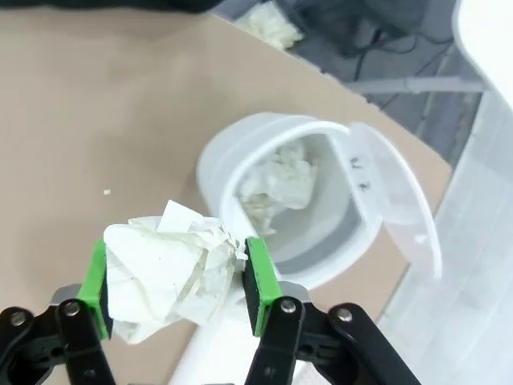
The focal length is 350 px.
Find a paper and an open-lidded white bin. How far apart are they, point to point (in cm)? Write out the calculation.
Paper: at (172, 262), depth ≈ 13.1 cm
Open-lidded white bin: at (366, 189), depth ≈ 27.2 cm
Offset in the image plane ≈ 14.4 cm
Depth offset = 27.2 - 13.1 = 14.1 cm
Total distance = √(offset in the image plane² + depth offset²) = √(14.4² + 14.1²) = 20.2 cm
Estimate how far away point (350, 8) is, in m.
0.90
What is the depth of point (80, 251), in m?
0.38
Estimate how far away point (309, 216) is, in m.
0.36
